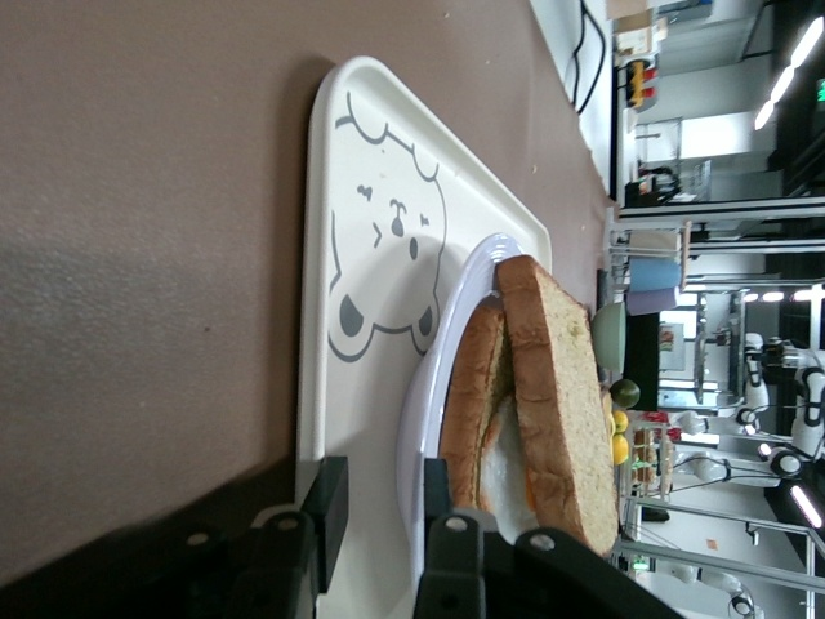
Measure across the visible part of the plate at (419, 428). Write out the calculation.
Actual size: about 13.0 cm
Edges: (402, 519), (492, 235)
Apparent size = sqrt((492 - 402)^2 + (519 - 235)^2) = 298 px
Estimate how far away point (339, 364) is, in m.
0.184
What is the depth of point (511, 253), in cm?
26.5
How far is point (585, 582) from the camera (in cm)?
9.6
